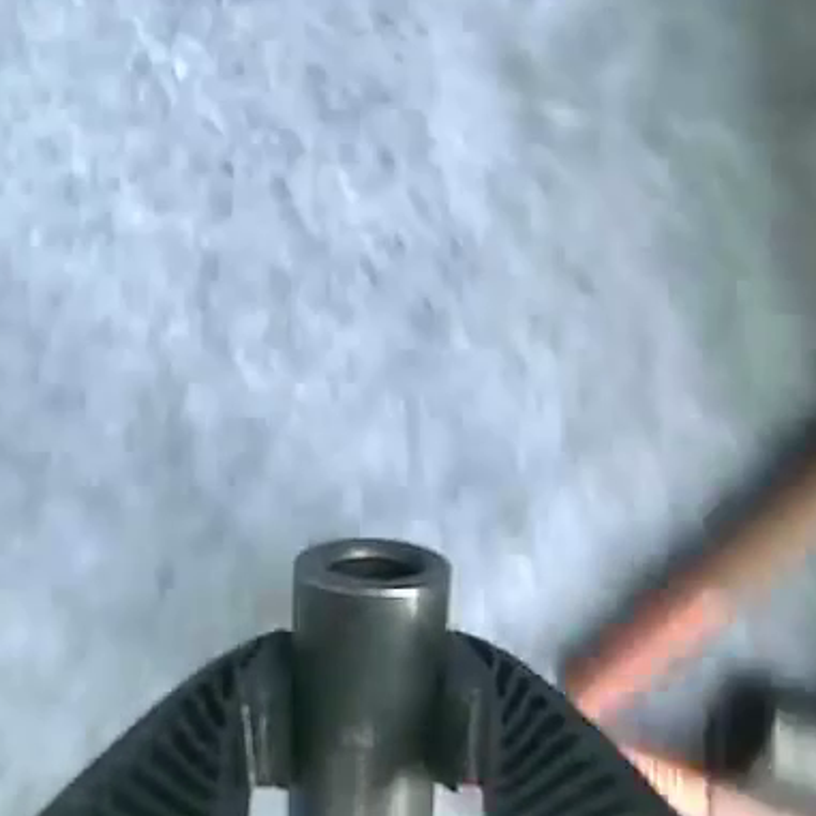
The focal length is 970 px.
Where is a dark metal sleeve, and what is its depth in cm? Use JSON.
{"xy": [369, 613], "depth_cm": 10.8}
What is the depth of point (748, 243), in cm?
13.7
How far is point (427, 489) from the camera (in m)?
0.142
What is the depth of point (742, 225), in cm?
13.6
